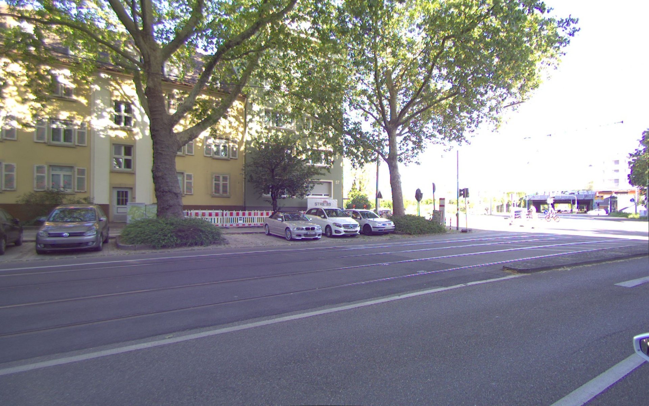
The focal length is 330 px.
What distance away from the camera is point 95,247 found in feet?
38.0

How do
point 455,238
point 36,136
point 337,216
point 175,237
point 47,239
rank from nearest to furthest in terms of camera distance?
point 47,239 → point 175,237 → point 455,238 → point 337,216 → point 36,136

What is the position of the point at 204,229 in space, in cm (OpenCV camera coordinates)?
(-502, 93, 1365)

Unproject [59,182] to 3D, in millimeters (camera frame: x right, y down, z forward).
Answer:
(-17052, -1385, 21265)

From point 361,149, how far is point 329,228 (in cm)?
558

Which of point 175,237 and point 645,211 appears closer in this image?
point 175,237

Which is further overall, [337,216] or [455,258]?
[337,216]

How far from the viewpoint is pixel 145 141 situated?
23916mm

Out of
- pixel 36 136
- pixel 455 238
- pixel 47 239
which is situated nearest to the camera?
pixel 47 239

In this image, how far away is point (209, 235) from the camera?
13.6m

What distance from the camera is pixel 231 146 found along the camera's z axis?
27.5 metres

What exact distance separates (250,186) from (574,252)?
22.9m

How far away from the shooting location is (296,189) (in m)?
26.5

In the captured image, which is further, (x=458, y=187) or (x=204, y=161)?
(x=204, y=161)

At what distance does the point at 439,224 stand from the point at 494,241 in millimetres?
7599

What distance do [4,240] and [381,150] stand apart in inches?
763

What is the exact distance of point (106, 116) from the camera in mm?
22660

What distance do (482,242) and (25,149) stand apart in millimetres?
26275

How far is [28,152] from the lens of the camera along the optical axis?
67.6 feet

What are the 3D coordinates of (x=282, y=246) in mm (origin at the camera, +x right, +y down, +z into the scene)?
(-1644, 1436, 12266)

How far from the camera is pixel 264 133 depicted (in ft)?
94.0

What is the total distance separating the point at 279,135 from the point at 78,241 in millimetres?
20111

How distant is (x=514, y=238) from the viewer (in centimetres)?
1560
